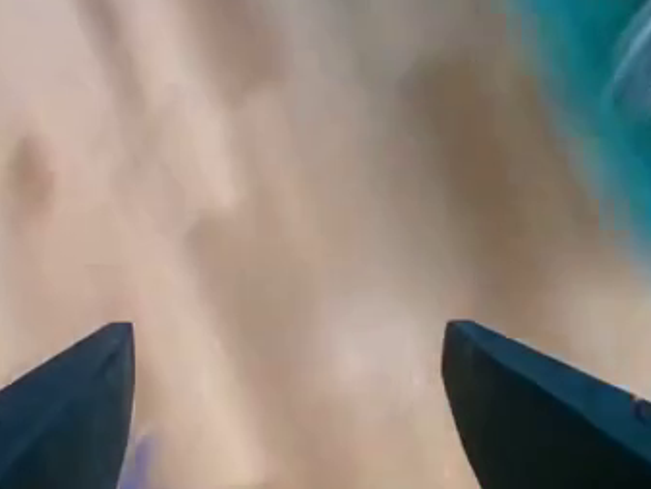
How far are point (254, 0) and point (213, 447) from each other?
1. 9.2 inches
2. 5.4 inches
1
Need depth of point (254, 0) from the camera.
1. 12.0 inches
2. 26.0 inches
1
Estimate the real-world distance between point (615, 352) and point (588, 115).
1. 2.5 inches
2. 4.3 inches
2
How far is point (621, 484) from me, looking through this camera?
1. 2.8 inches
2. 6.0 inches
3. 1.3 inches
1
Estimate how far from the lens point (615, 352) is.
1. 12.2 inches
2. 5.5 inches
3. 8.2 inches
1
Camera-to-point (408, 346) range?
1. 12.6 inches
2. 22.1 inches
1
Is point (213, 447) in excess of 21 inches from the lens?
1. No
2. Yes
1
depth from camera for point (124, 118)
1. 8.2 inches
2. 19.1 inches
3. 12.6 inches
3
